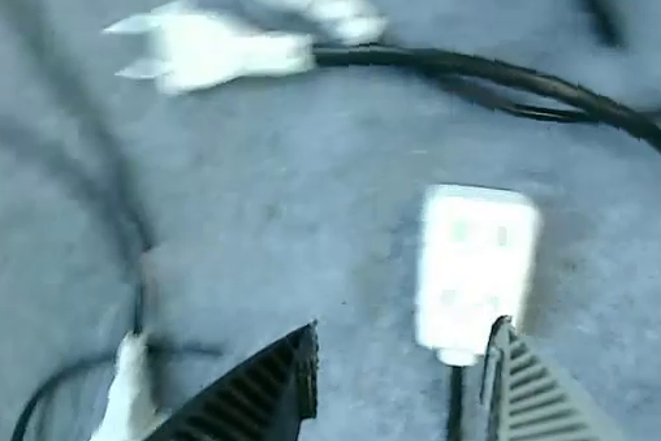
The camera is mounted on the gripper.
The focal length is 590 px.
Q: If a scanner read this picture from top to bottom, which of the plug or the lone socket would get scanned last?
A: the lone socket
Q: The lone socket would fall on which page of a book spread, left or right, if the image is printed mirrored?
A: left
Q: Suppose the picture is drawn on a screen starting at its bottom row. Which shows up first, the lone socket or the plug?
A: the lone socket
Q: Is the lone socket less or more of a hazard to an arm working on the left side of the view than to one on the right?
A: less
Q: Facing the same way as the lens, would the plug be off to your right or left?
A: left
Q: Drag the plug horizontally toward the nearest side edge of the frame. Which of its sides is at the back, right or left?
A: right
